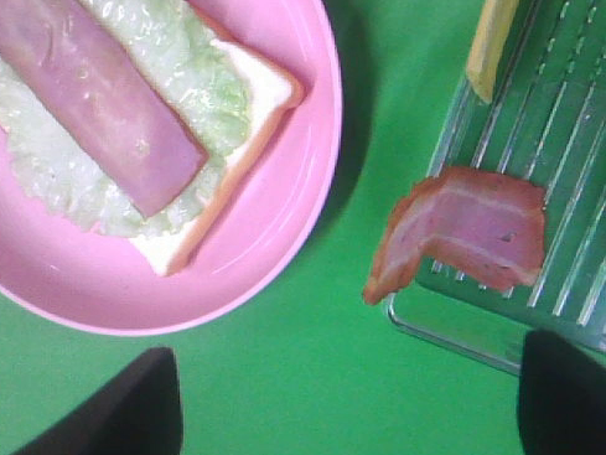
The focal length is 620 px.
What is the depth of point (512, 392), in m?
0.284
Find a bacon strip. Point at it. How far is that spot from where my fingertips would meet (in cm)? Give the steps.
Where the fingertips would meet: at (339, 384), depth: about 12.0 cm
Bacon strip: at (78, 71), depth: about 26.9 cm
Ahead = object depth - fingertip depth = 26.9 - 12.0 = 14.9 cm
Right of the fingertips: about -11.2 cm
Down from the fingertips: about -9.7 cm
Straight-line distance = sqrt(ahead^2 + right^2 + down^2) = sqrt(14.9^2 + (-11.2)^2 + (-9.7)^2) = 21.0 cm
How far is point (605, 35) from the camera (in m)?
0.256
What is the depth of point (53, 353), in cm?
32.7
